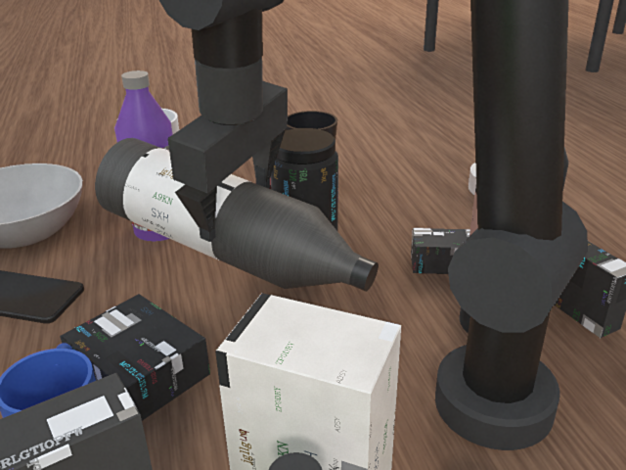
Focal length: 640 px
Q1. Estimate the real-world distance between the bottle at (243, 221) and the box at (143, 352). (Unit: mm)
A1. ~151 millimetres

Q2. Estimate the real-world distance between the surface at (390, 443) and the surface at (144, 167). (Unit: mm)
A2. ~384 millimetres

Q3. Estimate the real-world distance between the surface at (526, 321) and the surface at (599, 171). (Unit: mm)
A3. ~607 millimetres

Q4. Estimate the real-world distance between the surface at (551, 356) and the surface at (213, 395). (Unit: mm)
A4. ~324 millimetres

